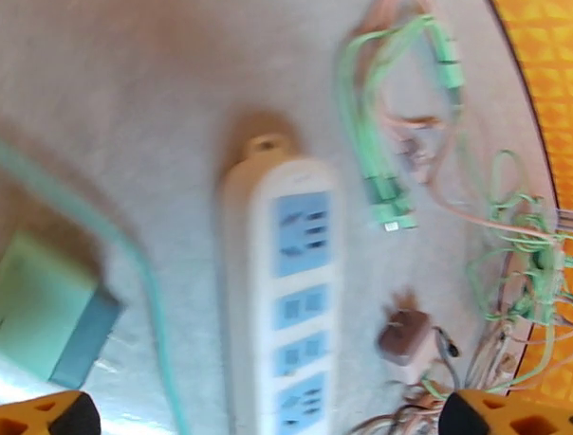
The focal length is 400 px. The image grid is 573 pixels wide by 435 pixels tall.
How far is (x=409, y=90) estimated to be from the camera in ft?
0.85

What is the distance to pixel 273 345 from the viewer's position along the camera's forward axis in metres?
0.17

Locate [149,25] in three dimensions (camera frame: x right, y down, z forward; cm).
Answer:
(-5.5, -7.8, 14.1)

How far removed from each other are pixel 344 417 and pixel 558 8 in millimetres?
503

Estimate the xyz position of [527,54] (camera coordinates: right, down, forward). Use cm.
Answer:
(34.2, -22.5, 44.0)

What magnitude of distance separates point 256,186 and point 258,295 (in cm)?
4.3

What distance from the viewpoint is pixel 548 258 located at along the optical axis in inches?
16.03

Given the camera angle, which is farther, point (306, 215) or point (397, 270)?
point (397, 270)

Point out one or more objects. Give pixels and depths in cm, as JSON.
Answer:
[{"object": "strip", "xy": [289, 311], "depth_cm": 17.0}, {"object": "green plug", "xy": [43, 316], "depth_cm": 10.9}]

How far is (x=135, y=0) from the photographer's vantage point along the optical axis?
0.14m

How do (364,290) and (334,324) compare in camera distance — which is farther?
(364,290)

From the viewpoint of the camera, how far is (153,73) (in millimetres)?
146

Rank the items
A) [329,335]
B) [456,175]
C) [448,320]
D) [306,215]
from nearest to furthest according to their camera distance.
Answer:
[306,215] → [329,335] → [456,175] → [448,320]

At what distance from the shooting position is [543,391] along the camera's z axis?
62.8 centimetres

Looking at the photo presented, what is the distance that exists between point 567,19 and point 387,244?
0.40 m

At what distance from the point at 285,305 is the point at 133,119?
9.8 cm

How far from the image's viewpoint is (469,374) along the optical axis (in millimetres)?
425

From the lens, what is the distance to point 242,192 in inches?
6.28
